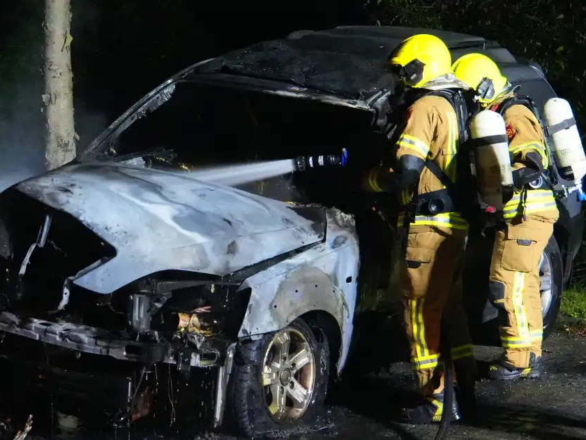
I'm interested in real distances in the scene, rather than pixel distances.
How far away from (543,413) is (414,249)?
3.71 ft

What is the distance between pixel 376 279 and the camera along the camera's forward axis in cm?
992

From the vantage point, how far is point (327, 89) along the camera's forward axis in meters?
10.3

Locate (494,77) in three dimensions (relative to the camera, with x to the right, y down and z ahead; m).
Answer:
(1.09, -0.76, 10.23)

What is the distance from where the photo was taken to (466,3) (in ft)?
60.3

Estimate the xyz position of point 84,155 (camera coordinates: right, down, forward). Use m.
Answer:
(-1.22, -0.38, 11.09)

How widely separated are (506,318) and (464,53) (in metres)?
2.37

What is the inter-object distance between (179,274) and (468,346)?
2.03 m

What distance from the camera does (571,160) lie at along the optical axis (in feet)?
33.9

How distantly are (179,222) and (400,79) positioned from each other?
1731 mm

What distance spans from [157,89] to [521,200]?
2.48 m

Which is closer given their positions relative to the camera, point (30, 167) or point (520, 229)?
point (520, 229)

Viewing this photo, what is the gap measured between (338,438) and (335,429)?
24 centimetres

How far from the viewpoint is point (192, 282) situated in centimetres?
829

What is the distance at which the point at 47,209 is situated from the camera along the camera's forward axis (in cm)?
863

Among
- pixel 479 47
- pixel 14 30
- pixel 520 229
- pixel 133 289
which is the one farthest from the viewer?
pixel 14 30

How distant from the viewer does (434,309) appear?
9572 mm

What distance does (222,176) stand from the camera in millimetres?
11129

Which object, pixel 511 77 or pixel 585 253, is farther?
pixel 585 253

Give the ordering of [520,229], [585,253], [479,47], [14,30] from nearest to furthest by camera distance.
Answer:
[520,229], [479,47], [585,253], [14,30]

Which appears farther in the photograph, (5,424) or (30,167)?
(30,167)

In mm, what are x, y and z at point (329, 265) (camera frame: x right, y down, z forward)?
(177, 217, 9183)

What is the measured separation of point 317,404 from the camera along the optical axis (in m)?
9.31
